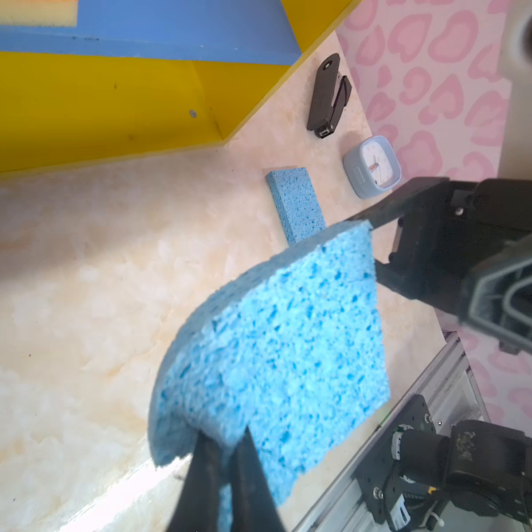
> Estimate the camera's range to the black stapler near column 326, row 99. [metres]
It's about 0.490 metres away.
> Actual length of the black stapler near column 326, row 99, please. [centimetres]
14.5 centimetres or so.
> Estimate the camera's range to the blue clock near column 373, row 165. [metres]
Approximately 0.510 metres.
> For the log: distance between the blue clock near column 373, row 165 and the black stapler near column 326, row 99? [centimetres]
Best guess: 13.1 centimetres.
